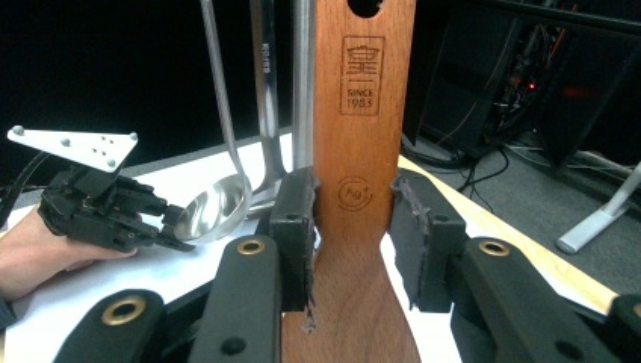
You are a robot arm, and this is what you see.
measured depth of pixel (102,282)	34.4 centimeters
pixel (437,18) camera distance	115.6 centimeters
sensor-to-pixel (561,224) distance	136.9 centimeters
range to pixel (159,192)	45.9 centimeters
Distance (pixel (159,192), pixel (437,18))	111.5 centimeters
